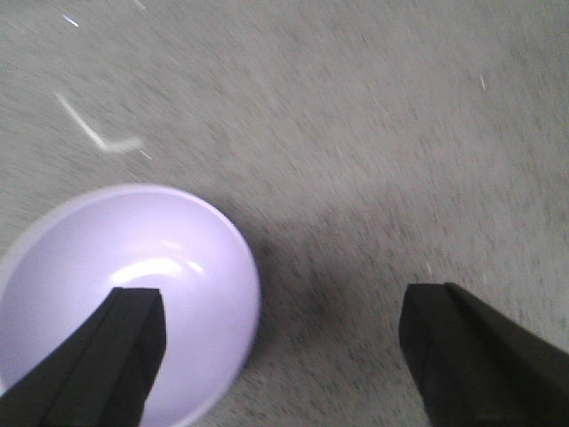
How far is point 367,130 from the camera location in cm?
34.4

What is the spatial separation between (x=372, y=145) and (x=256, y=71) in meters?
0.11

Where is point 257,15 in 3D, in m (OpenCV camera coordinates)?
(-0.024, -0.160, 0.383)

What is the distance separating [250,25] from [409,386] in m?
0.30

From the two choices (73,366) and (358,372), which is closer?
(73,366)

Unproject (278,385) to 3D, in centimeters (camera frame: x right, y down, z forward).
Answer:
(-0.4, 11.2, 26.8)

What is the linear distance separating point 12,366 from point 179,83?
0.736 feet

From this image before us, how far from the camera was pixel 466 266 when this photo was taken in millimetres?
307

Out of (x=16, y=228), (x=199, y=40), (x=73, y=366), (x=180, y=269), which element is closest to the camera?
(x=73, y=366)

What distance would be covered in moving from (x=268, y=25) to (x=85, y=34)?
0.489ft

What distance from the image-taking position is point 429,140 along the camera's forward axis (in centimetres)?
34.5

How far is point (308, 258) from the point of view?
0.30 m

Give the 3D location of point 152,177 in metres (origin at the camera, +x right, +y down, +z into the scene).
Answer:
(-0.094, -0.016, 0.314)

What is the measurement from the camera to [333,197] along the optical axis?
12.59 inches

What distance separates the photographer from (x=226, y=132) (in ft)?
1.09

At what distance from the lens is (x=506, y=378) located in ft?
0.26

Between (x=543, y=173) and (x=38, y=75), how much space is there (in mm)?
395

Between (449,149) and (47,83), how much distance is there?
12.31 inches

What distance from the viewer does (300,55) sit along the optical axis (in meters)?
0.37

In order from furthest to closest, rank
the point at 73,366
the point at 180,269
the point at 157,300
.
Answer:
1. the point at 180,269
2. the point at 157,300
3. the point at 73,366

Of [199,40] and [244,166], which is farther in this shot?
[199,40]

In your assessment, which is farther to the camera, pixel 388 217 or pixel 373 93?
pixel 373 93

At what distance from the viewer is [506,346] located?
8.1cm
